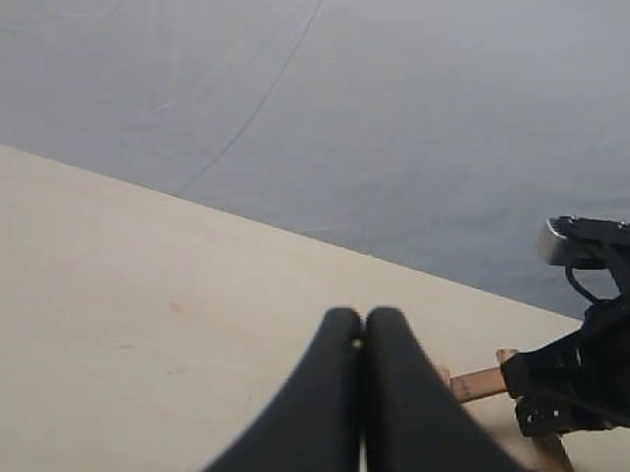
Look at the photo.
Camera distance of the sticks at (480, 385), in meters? 0.491
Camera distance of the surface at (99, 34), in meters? 0.731
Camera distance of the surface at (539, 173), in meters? 0.836
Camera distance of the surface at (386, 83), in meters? 0.781
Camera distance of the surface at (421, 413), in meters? 0.084
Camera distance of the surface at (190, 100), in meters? 0.769
